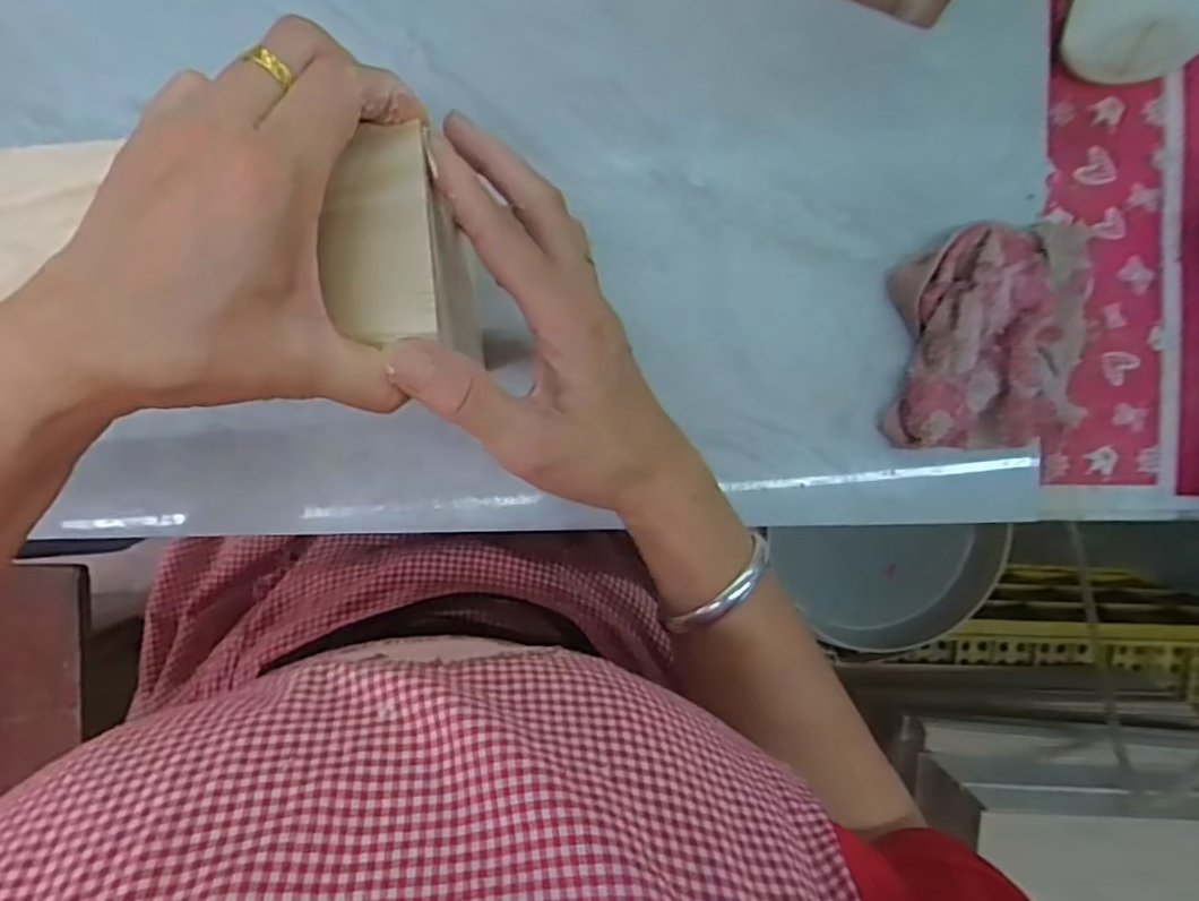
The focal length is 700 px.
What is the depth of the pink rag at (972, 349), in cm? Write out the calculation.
Edges: (985, 221), (985, 448)
Real span ~ 11.9 cm
Span in pixels = 448 - 221 = 227 px
Distance = focal length * real span / span in pixels = 700 * 11.9 / 227 = 36.7 cm
